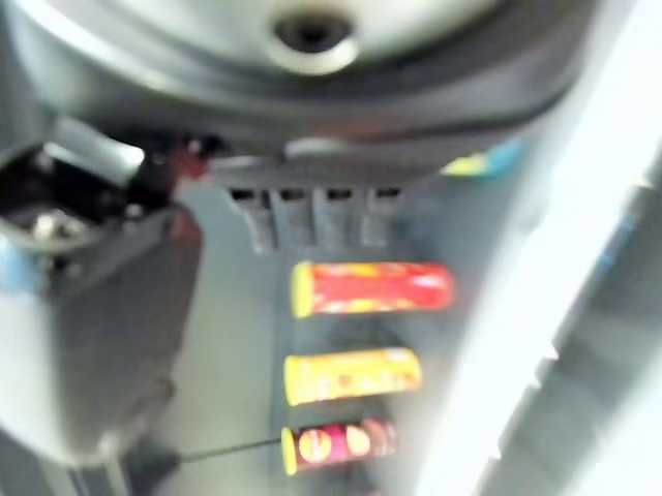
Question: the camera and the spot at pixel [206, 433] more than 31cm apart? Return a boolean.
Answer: true

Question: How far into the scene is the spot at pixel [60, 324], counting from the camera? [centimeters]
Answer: 5.9

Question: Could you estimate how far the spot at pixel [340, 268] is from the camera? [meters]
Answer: 0.359

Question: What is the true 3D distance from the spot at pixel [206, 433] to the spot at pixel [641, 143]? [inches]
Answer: 26.8

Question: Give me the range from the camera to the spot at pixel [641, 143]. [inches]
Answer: 8.3

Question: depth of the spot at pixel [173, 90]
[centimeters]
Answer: 4.7

